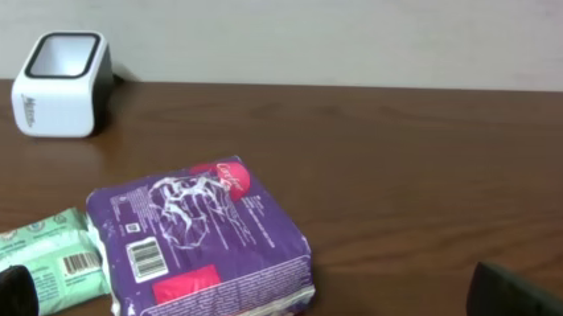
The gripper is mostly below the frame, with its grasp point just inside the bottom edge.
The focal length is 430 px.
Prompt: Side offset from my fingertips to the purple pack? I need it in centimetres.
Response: Left by 2.3 centimetres.

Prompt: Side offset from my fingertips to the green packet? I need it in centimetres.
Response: Left by 13.0 centimetres.

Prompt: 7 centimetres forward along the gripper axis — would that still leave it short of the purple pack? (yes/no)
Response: Yes.

